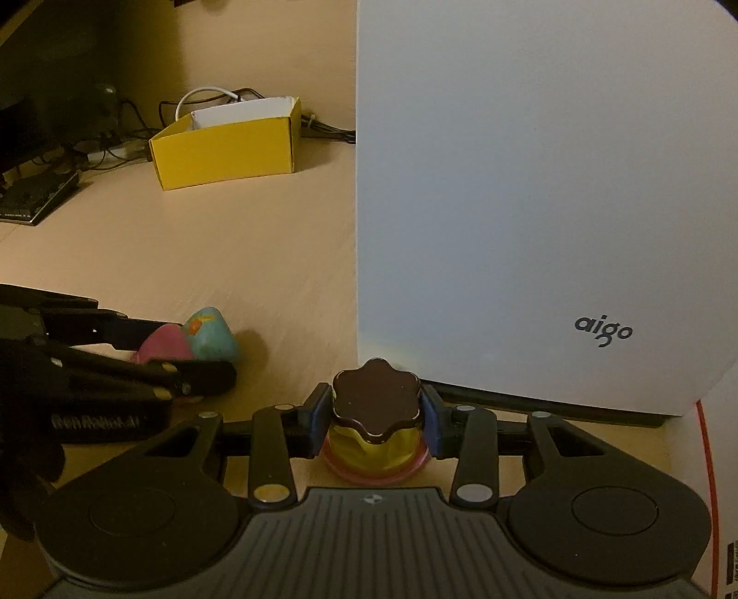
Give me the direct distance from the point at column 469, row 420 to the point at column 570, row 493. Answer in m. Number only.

0.040

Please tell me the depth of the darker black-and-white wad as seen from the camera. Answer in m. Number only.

Not in the image

